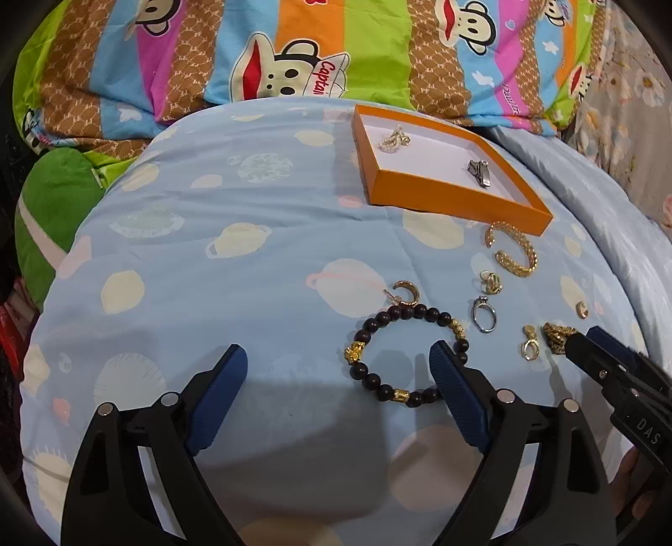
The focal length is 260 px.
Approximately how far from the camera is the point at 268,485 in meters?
0.080

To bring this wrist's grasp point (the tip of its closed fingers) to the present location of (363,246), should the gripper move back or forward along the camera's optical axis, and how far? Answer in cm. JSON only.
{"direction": "forward", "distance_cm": 4.1}

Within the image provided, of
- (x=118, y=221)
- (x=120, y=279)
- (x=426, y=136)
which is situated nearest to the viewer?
(x=120, y=279)

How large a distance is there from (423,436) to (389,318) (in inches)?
2.56

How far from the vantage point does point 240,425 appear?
0.095 m

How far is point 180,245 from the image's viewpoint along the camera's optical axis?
15.2 cm

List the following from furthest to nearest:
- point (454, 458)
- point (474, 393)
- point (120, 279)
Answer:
point (120, 279)
point (454, 458)
point (474, 393)

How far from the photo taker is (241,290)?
5.45 inches

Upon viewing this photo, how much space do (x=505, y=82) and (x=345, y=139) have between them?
593 millimetres

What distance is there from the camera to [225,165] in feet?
0.710

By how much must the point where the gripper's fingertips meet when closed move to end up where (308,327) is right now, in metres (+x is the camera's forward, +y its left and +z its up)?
(0.000, 0.014, 0.006)

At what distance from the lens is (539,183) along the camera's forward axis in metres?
0.345

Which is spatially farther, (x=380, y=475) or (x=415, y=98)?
(x=415, y=98)

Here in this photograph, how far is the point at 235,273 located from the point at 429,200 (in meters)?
0.156

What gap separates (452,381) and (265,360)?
0.085 m

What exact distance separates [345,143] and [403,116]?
122 millimetres

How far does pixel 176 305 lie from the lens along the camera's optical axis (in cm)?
12.5

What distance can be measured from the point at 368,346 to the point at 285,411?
0.053 m

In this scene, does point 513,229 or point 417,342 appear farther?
point 513,229

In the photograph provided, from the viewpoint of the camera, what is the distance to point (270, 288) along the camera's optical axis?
0.142m

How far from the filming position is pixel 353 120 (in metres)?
0.295

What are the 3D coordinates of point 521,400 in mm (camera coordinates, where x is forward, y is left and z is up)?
(62, -62, -43)

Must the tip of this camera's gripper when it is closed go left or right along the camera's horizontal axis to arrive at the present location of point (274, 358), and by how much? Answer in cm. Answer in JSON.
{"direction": "left", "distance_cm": 2.9}

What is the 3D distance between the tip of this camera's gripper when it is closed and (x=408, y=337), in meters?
0.040

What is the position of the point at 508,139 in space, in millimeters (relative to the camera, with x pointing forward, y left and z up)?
(414, -374, 290)

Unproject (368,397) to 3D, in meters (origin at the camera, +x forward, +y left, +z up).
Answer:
(0.112, -0.016, -0.059)

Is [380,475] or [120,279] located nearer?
[380,475]
